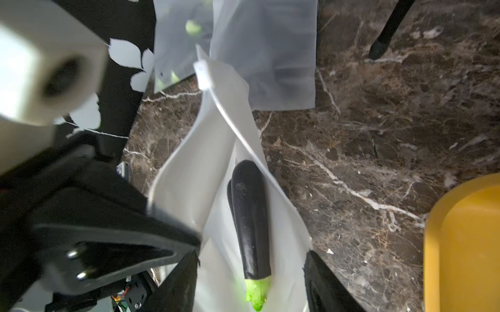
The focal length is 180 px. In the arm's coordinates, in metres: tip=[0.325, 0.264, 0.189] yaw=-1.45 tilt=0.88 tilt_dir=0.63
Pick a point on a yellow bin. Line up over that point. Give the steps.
Yellow bin: at (448, 225)
Spot straight below the gripper: (314, 232)
Gap right in the image ~ 0.114 m
Gap up in the image ~ 0.016 m
Image right, in the arm's axes = (cos(yaw), sin(yaw)) = (cos(-1.45), sin(-1.45)) = (0.121, -0.993)
Image up, in the arm's axes = (-sin(yaw), cos(yaw)) = (0.993, 0.121)
Move = gap right * image right + gap up * image up = 0.114 * (0.121, -0.993) + 0.016 * (0.993, 0.121) = (0.030, -0.111) m
Goal = tip + move = (0.325, 0.264) + (0.030, -0.111) = (0.355, 0.153) m
Length of the move = sqrt(0.030**2 + (-0.111)**2) = 0.115 m
Lined up before the move (within 0.02 m)? 0.115 >= 0.02, so no
